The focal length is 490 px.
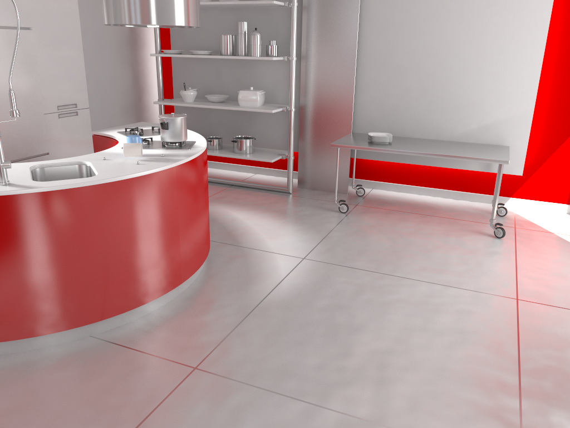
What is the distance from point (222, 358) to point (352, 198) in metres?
3.08

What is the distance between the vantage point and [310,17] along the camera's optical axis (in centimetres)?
506

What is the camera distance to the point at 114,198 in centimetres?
258

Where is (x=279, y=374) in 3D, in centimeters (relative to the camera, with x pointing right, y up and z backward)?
(-3, -80, -245)

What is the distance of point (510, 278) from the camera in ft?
11.5

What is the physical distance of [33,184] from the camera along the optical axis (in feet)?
7.87

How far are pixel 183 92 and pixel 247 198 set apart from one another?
1383mm

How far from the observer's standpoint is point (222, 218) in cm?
463

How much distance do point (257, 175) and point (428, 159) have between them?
2.13m

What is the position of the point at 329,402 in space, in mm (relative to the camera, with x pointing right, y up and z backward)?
(206, -862, -2265)

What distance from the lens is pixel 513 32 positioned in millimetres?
4448

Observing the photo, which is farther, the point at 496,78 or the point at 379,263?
the point at 496,78

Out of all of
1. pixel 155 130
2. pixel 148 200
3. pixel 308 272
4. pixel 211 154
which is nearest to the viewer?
pixel 148 200

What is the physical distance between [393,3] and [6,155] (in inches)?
154

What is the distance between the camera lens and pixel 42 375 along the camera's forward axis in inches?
94.7

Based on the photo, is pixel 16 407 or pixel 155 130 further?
pixel 155 130

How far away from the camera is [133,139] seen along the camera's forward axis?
3.00 meters

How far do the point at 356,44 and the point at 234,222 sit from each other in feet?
7.13

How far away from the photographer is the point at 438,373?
2478 millimetres

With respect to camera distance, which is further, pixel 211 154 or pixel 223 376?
pixel 211 154

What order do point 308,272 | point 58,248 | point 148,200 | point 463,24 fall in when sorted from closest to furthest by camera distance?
point 58,248, point 148,200, point 308,272, point 463,24

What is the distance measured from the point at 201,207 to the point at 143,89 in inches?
134

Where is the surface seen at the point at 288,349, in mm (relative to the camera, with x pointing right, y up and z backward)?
(19, -726, -2654)
